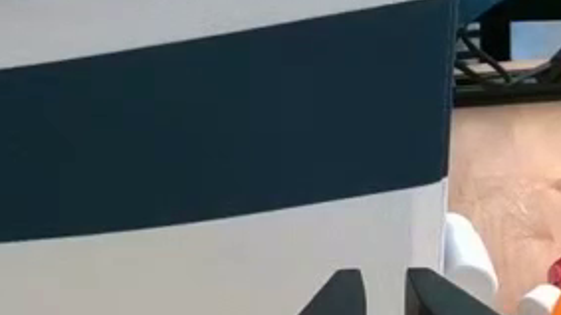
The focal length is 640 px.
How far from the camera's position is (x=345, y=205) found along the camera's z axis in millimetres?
222

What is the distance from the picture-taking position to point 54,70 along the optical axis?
7.83 inches

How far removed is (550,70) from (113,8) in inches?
25.58

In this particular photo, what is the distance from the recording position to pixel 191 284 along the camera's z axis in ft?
0.795

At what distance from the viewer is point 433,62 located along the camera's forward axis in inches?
7.67

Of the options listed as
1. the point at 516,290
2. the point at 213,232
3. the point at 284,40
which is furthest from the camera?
the point at 516,290

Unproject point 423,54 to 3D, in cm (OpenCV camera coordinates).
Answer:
(4.3, -3.1, 19.4)

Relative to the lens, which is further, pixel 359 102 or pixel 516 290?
pixel 516 290

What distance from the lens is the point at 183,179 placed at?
0.718 feet

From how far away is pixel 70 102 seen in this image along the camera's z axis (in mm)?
205

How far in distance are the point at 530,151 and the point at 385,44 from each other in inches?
18.16

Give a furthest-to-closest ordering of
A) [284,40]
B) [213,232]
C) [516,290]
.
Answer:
1. [516,290]
2. [213,232]
3. [284,40]

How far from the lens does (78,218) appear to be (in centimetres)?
22.9

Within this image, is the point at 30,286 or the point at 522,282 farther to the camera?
the point at 522,282

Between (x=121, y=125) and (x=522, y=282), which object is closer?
(x=121, y=125)

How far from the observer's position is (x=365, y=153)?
0.212 meters

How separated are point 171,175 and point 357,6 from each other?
0.273ft

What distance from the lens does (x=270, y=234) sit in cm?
22.9

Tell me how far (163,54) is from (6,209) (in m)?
0.084

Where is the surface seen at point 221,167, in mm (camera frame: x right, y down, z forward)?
(-19, 3, 216)

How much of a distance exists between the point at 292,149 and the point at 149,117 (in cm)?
4.7

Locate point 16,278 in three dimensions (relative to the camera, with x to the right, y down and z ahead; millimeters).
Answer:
(-99, 46, 245)

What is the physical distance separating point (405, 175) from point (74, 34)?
11.3 centimetres
